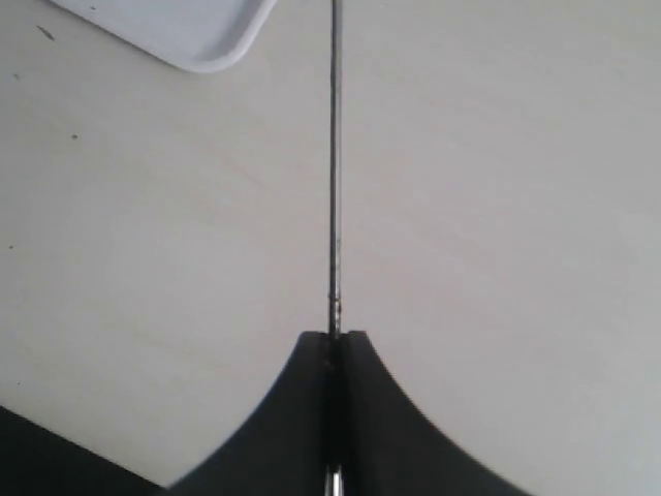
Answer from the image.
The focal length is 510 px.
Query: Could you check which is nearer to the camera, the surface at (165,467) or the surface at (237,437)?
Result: The surface at (237,437) is in front.
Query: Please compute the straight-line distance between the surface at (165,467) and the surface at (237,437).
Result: It comes to 10.3 inches.
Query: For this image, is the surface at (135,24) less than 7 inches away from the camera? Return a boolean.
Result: False
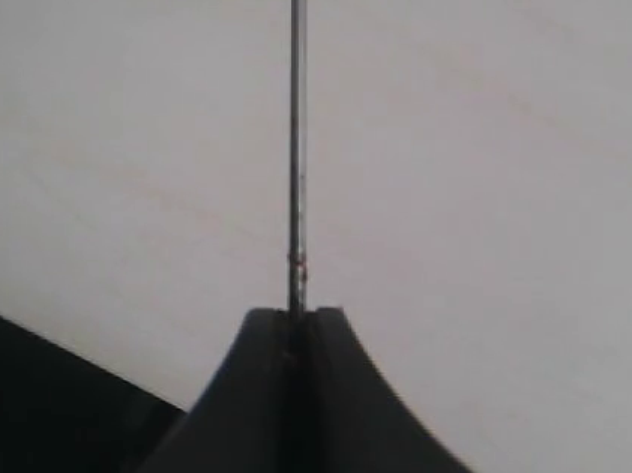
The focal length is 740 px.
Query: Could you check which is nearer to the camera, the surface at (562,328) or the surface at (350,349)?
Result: The surface at (350,349) is in front.
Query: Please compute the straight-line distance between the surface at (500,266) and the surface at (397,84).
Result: It comes to 3.1 inches.
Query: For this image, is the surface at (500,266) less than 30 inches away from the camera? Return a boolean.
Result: True
